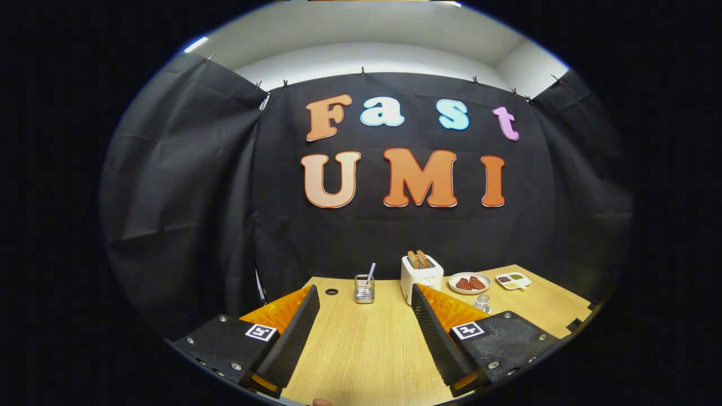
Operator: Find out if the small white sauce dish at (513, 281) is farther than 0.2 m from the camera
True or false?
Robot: True
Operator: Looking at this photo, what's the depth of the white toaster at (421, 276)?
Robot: The white toaster at (421, 276) sits about 0.558 m away.
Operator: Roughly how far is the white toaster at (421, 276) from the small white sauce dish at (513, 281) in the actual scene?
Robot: Around 0.506 m, point to point.
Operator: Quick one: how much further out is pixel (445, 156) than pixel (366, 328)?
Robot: Close to 0.355 m.
